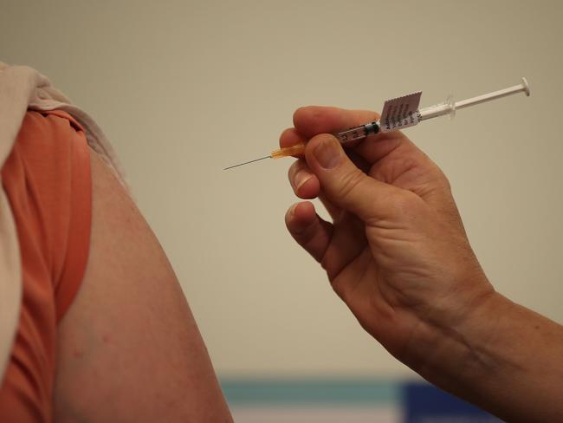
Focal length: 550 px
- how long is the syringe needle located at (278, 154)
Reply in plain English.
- close to 37 millimetres
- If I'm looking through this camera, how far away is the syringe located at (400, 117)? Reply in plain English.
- Looks like 231 millimetres.
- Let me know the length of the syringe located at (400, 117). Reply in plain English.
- Maybe 132 millimetres.
